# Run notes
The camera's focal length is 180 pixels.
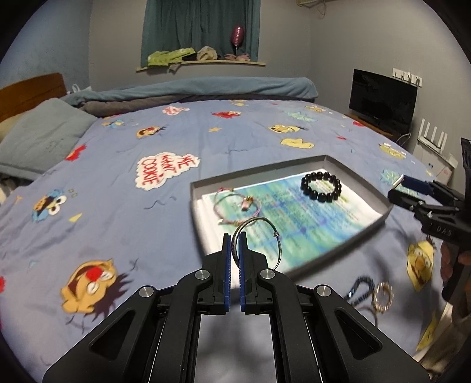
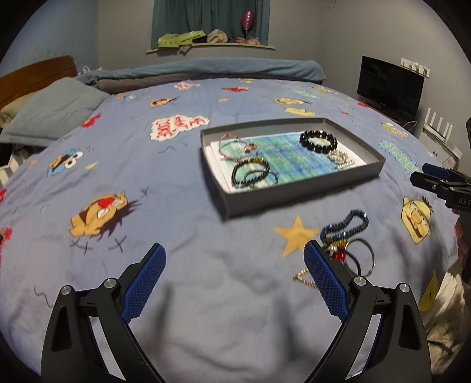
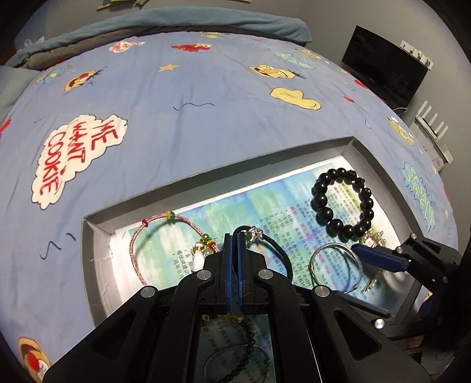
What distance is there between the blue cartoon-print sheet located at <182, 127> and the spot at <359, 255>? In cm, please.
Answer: 23.0 centimetres.
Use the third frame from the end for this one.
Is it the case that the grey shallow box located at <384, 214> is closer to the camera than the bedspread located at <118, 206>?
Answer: Yes.
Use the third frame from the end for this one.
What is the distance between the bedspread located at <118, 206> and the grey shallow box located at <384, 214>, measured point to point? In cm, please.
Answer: 44.4 centimetres.
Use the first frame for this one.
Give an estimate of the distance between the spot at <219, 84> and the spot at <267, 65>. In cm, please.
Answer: 147.1 centimetres.
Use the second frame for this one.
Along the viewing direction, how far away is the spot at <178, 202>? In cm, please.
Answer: 21.7 centimetres.
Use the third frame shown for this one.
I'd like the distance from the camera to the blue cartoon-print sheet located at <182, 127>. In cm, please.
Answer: 19.8 centimetres.
